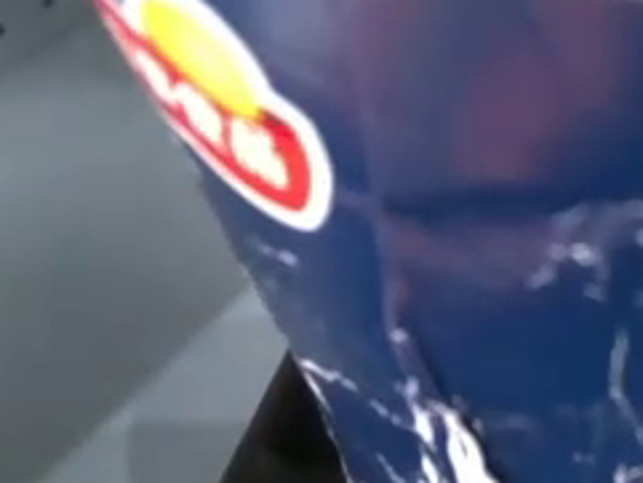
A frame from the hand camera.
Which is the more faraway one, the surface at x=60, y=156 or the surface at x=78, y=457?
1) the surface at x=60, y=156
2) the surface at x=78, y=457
1
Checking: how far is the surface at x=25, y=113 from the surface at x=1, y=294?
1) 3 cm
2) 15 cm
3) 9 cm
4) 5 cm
3
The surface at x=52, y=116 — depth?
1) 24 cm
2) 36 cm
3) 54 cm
2
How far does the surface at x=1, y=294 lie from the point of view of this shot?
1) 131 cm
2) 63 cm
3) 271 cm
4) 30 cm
4
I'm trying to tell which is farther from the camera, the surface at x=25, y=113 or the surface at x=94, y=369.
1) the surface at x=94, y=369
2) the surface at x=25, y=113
2
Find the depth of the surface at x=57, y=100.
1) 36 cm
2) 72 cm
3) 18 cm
1
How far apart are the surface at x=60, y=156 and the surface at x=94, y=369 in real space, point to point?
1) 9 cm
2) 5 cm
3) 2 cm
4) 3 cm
1
